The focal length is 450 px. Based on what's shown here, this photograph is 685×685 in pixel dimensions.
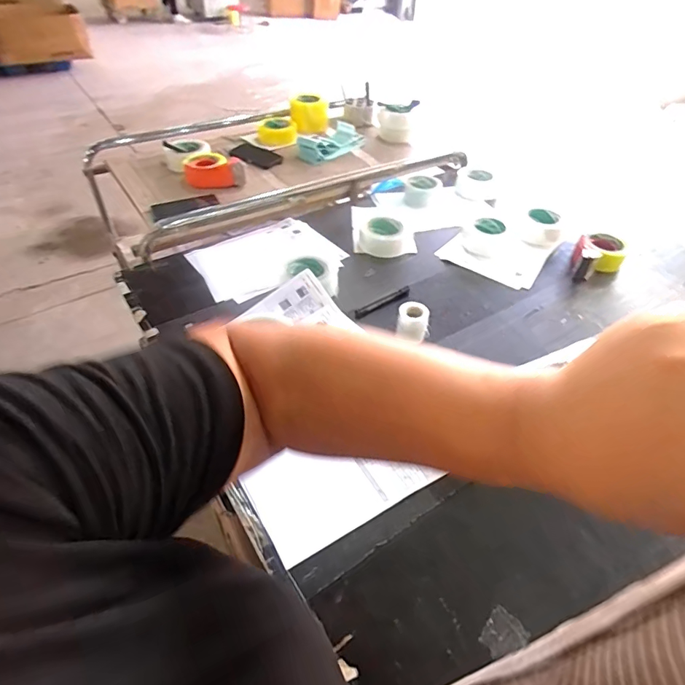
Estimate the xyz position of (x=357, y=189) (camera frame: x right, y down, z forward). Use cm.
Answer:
(4.5, -46.4, 136.0)

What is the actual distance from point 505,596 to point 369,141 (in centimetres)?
148.7

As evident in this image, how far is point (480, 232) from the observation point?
112.1 cm

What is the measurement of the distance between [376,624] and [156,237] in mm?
965

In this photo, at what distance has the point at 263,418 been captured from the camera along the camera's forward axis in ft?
0.963

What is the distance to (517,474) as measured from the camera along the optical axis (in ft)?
0.679

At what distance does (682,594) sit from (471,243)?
98.1 centimetres

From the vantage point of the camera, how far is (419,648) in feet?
1.651

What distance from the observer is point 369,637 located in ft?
1.688

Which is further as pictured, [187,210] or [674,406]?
[187,210]

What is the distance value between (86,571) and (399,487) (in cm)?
51.7

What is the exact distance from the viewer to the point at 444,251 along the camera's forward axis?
110.9 cm

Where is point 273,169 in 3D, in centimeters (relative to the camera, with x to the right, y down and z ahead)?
(-21.8, -54.9, 142.4)

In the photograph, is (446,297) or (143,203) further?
(143,203)

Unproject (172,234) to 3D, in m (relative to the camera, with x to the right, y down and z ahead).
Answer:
(-0.428, -0.272, 1.130)

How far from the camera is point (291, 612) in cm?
27.6

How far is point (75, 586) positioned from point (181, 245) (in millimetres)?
1110

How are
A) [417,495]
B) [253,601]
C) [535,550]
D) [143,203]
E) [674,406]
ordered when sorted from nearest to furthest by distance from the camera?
[674,406], [253,601], [535,550], [417,495], [143,203]

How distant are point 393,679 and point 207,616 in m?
0.365

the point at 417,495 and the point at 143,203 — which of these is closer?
the point at 417,495

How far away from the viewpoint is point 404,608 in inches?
21.12

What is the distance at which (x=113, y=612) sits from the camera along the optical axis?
7.22 inches

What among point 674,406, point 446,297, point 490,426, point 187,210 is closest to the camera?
point 674,406
